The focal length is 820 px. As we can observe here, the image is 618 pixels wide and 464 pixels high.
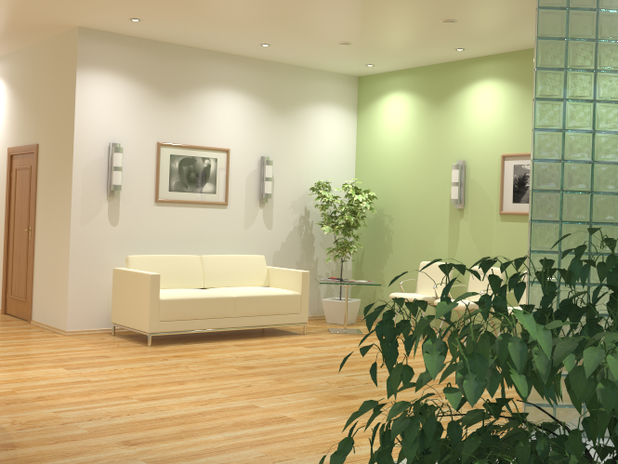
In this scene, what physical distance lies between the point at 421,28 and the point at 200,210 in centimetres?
341

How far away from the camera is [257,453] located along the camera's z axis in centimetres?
480

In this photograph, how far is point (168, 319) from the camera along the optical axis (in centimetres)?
850

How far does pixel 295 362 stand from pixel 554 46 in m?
3.87

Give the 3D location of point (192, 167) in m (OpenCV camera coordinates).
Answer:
(-1.39, -0.77, 9.83)

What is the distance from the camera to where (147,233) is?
31.1ft

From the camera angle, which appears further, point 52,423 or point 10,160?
point 10,160

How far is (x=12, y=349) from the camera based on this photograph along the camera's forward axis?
7951 mm

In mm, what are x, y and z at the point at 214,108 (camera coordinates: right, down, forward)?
(-1153, -1504, 9978)

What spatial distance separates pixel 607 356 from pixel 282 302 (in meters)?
8.97

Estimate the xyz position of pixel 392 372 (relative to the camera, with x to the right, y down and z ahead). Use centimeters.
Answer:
(5, 9, 52)

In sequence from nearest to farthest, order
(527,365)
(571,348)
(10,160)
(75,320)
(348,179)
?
(571,348)
(527,365)
(75,320)
(10,160)
(348,179)

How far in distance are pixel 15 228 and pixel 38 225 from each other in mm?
811

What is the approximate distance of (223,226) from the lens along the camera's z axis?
33.2 ft

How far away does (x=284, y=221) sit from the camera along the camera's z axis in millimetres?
10722

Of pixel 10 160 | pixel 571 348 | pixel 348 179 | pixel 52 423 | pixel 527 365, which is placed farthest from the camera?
pixel 348 179

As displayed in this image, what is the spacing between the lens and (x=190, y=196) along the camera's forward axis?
982cm

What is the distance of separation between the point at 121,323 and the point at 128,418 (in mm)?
3483

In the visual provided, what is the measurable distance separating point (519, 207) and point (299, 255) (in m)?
3.02

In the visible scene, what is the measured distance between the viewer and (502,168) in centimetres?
947

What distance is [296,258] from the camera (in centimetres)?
1087

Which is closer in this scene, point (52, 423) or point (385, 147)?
point (52, 423)

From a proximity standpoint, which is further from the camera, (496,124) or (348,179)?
(348,179)
